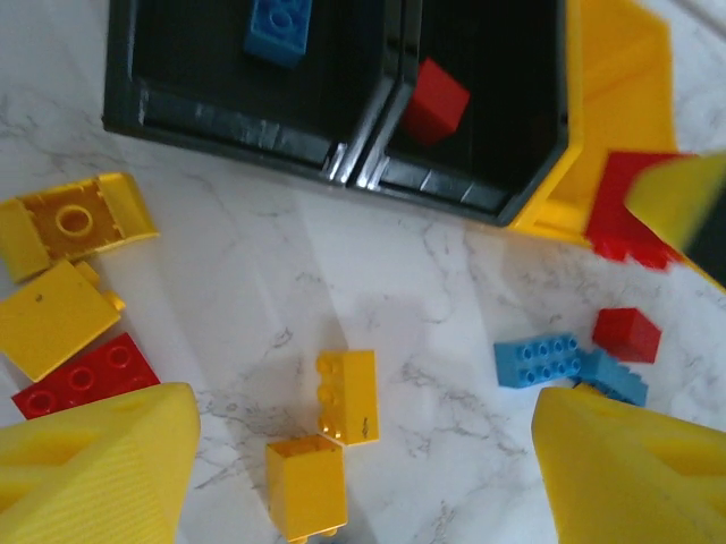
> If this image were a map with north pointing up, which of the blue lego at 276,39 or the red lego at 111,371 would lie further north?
the blue lego
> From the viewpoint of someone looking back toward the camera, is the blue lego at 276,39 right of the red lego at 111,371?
no
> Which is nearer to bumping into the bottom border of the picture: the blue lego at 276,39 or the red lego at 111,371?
the red lego
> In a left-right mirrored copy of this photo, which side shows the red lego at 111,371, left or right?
right
